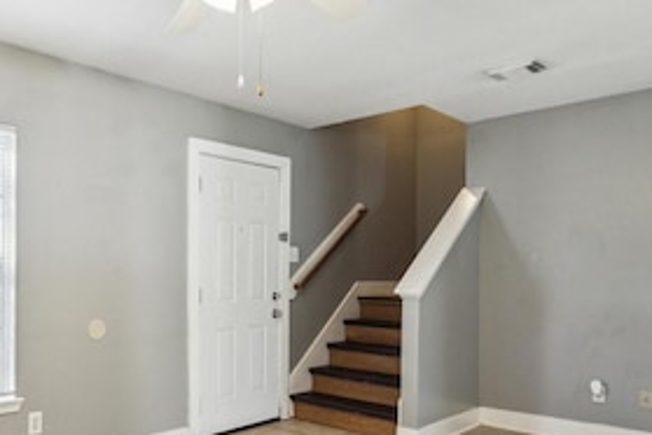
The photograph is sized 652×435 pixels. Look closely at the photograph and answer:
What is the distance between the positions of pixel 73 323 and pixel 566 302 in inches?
138

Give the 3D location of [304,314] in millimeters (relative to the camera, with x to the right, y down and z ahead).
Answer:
(-224, 853, 5131)

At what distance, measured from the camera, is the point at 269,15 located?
9.81ft

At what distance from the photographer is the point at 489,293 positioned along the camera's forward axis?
5073 mm

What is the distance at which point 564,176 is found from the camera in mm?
4869

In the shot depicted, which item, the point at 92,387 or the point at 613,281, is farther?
the point at 613,281

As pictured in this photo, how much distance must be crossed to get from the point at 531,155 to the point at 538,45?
1471mm

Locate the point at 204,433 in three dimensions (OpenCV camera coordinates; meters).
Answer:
(-0.87, 1.54, 4.00)

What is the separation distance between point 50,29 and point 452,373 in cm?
358

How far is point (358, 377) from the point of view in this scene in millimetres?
4926

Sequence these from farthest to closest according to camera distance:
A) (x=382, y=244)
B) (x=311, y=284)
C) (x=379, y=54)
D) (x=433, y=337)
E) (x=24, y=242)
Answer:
(x=382, y=244), (x=311, y=284), (x=433, y=337), (x=379, y=54), (x=24, y=242)

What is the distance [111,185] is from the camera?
3.50 meters

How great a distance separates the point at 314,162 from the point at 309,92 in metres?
1.15

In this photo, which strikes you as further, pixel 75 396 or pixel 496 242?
pixel 496 242

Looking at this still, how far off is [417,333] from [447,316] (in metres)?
0.46

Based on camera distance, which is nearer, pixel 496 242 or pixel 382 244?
pixel 496 242

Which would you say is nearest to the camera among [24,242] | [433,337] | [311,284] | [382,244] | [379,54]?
[24,242]

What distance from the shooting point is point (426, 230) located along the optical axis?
6904mm

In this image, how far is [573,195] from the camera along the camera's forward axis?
4.82 metres

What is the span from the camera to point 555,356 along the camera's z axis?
4.76m

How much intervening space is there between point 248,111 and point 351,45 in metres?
1.37

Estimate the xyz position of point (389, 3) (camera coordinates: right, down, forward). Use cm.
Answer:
(24, -96, 296)

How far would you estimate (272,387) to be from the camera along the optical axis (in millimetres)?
4644
